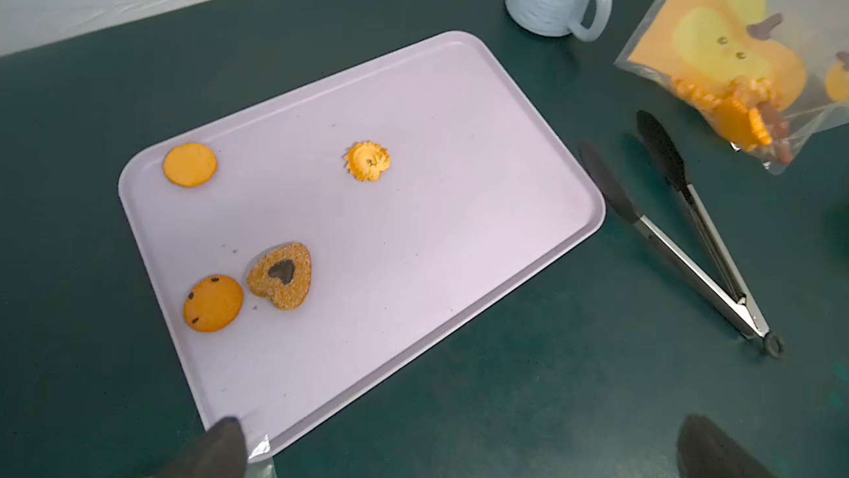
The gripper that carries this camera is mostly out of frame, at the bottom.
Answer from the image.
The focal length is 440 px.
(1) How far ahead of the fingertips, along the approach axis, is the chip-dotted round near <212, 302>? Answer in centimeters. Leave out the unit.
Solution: 21.1
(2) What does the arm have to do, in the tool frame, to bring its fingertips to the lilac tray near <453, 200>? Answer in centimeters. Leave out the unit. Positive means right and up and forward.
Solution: -0.8, -10.4, 31.3
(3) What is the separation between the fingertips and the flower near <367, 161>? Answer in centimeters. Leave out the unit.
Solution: 34.9
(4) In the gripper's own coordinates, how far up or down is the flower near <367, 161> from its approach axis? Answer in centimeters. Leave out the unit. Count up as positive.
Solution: -7.3
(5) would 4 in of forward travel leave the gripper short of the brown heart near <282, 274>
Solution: yep
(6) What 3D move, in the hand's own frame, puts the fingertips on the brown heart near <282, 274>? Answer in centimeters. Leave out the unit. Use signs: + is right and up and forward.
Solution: -14.6, -12.7, 23.3
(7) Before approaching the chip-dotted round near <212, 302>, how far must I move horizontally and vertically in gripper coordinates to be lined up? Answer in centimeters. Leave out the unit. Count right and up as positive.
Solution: -19.5, -13.6
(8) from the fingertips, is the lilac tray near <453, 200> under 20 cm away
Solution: nope
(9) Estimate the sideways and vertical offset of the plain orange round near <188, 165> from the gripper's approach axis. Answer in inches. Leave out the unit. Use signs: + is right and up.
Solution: -9.6, -2.6
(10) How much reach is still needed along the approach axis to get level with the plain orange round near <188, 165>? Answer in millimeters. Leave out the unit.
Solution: 300
